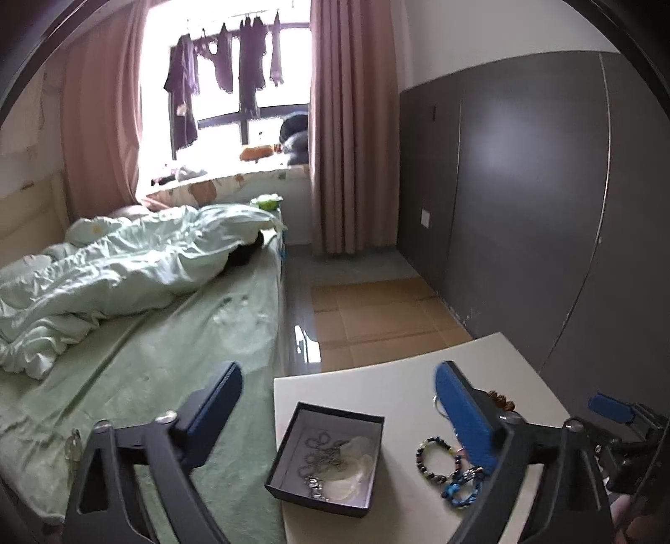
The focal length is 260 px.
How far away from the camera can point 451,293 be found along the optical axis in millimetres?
1216

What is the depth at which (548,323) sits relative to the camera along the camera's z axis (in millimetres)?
607

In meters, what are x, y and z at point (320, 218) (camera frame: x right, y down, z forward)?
(-0.109, -0.468, 1.617)

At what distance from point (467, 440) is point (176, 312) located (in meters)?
0.63

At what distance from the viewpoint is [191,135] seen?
5.146ft

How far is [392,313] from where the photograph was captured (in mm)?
1250

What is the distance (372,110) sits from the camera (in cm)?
130.7

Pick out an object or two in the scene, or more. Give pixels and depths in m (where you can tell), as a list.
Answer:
- rumpled pale duvet (126, 268): 0.533 m
- bed (176, 347): 0.432 m
- bright window (235, 105)

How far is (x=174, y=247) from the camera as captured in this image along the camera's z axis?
70.8 centimetres

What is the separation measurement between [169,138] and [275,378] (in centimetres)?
272.9

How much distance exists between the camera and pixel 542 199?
1.878ft

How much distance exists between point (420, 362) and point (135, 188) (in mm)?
1884

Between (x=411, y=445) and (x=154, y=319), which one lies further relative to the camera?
(x=154, y=319)

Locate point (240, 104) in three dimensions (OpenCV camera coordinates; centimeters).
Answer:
(-78.4, -150.8, 157.6)

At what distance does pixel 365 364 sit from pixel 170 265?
0.77 metres

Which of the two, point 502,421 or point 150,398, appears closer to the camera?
point 502,421

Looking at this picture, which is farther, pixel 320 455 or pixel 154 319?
pixel 154 319

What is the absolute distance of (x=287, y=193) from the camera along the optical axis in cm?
160.3
